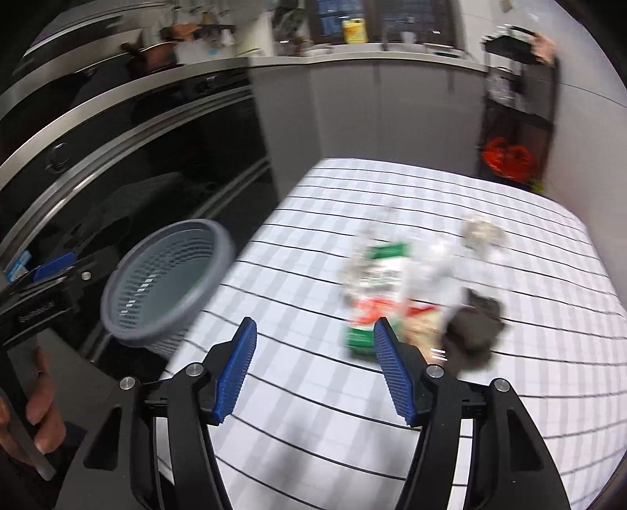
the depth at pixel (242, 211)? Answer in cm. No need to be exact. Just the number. 80
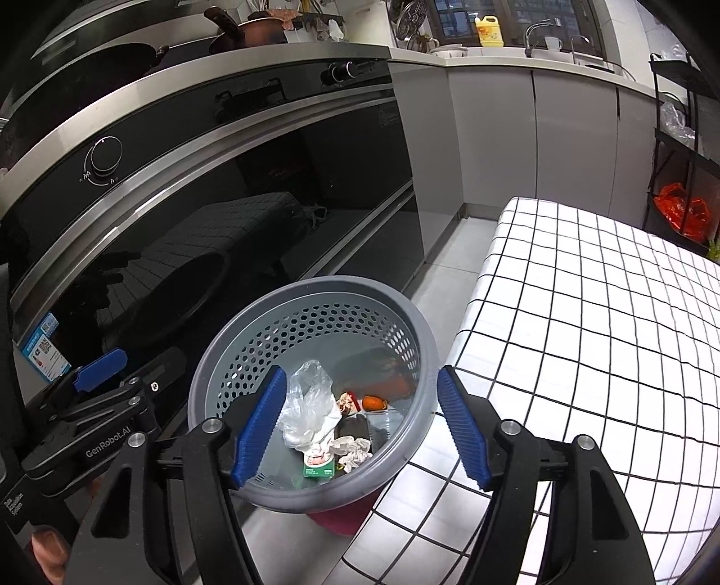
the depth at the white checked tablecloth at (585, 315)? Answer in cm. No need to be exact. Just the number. 23
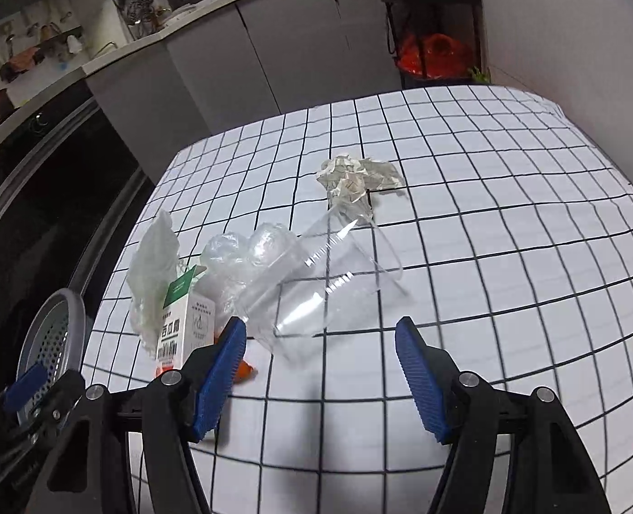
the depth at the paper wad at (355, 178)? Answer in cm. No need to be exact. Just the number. 22
